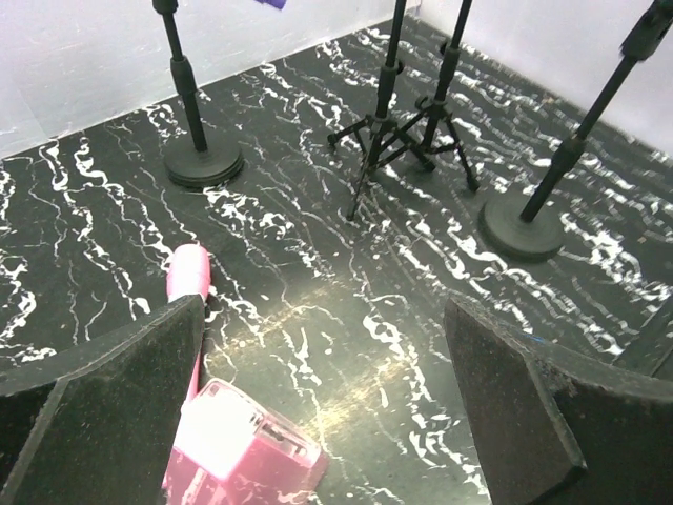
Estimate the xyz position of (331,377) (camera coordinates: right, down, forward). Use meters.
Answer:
(0.003, 0.122, 0.414)

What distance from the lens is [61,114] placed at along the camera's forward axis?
0.592 meters

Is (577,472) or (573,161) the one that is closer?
(577,472)

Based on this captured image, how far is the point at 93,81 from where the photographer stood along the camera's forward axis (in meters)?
0.593

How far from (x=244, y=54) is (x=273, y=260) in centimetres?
42.9

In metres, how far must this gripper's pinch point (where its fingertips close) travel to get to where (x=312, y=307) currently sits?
0.313

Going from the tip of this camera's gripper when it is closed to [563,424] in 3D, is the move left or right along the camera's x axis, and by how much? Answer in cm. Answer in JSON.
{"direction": "right", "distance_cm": 4.6}

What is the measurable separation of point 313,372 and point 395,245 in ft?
0.630

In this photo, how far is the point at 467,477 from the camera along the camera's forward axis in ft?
1.202

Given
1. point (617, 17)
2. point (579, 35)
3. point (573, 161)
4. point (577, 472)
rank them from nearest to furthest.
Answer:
1. point (577, 472)
2. point (573, 161)
3. point (617, 17)
4. point (579, 35)

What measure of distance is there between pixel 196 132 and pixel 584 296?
1.734 ft

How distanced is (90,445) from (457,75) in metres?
0.823

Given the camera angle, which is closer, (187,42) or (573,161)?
(573,161)

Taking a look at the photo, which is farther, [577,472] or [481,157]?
[481,157]

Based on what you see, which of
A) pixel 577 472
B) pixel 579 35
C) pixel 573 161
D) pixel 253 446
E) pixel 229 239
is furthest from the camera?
pixel 579 35

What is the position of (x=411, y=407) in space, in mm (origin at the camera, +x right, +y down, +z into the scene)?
(81, 148, 400)

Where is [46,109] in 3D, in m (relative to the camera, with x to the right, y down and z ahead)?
(-0.400, -0.207, 0.578)

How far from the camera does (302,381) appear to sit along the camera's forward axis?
1.348 ft

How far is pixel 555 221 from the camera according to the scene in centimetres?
53.0

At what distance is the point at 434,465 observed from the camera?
37.1 centimetres

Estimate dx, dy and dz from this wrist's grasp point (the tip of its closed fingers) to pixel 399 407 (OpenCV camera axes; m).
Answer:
(0.070, 0.129, 0.250)

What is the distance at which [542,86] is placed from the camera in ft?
2.447

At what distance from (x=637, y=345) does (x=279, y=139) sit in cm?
53.1

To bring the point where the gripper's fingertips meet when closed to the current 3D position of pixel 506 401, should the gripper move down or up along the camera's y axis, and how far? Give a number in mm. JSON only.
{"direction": "down", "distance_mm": 18}

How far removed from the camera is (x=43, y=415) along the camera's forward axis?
6.6cm

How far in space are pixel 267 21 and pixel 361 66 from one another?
0.598 ft

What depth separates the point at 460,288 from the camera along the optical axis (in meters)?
0.482
